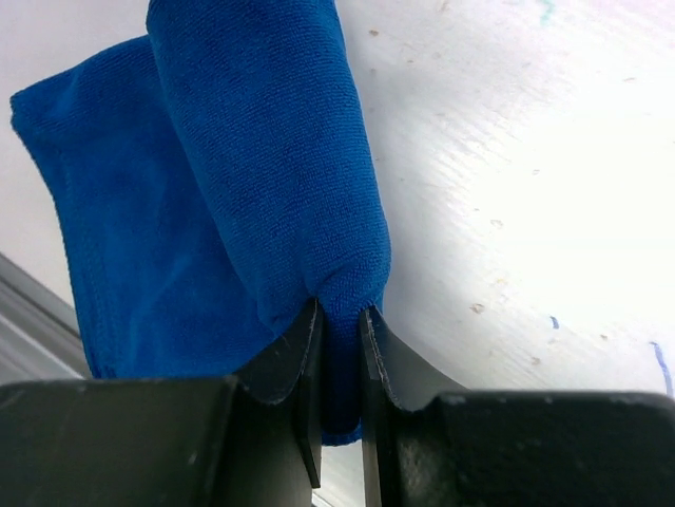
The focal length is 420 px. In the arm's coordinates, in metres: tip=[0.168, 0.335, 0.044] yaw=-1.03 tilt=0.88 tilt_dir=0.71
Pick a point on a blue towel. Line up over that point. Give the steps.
Blue towel: pixel (200, 152)
Spot straight below the gripper: (342, 310)
Offset right in the picture ~ -0.048 m
Offset up in the picture ~ 0.054 m
Picture right, in the arm's axes = (cos(yaw), sin(yaw)) = (cos(-1.03), sin(-1.03)) = (0.515, -0.857)
Picture up, in the arm's axes = (-sin(yaw), cos(yaw)) = (0.857, 0.515)
Move = offset right * picture right + offset up * picture up = -0.048 * (0.515, -0.857) + 0.054 * (0.857, 0.515) = (0.022, 0.069) m
Target = tip + move = (0.168, 0.335) + (0.022, 0.069) = (0.190, 0.404) m
Length of the move = sqrt(0.022**2 + 0.069**2) = 0.072 m
Lined up before the move (within 0.02 m)? 0.072 >= 0.02, so no
